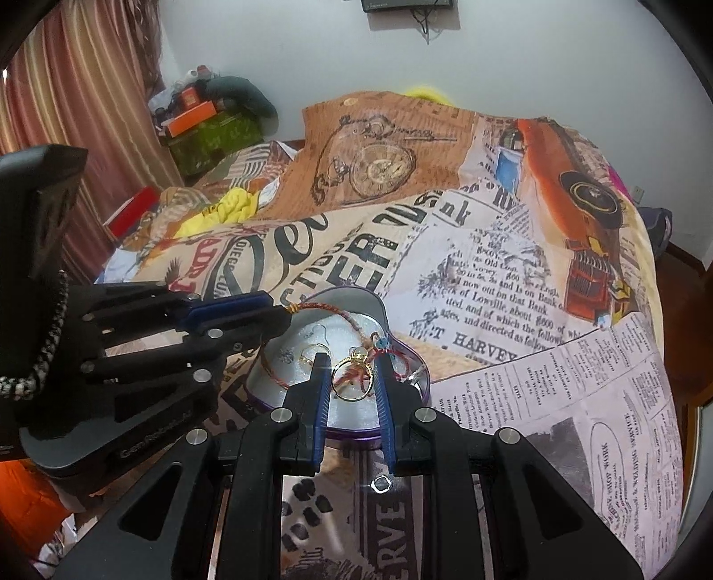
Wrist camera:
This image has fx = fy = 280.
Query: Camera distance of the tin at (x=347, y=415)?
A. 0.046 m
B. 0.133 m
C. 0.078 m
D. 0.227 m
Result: B. 0.133 m
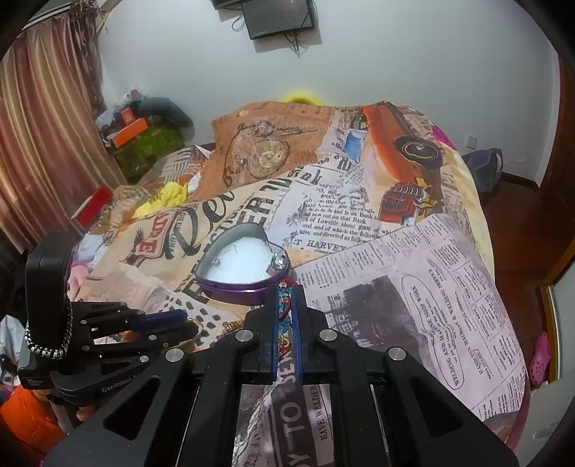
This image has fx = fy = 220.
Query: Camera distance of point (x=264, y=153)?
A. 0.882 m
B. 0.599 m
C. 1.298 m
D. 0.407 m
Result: B. 0.599 m
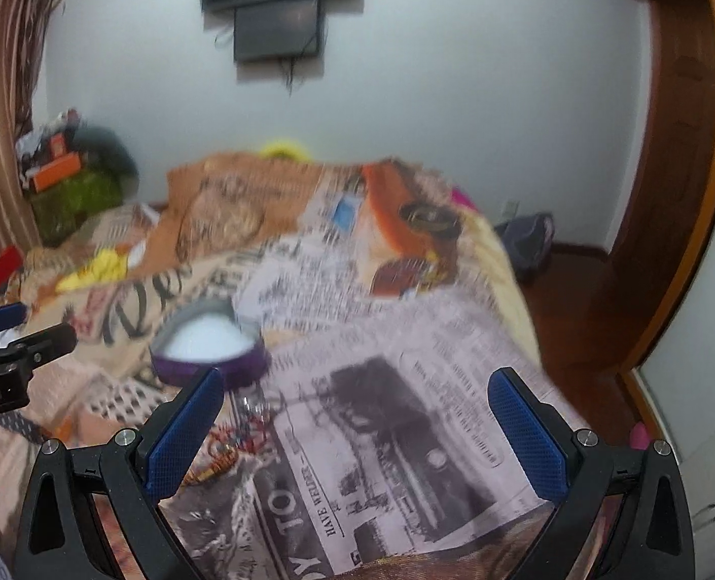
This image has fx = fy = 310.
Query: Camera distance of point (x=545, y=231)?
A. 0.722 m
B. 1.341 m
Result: B. 1.341 m
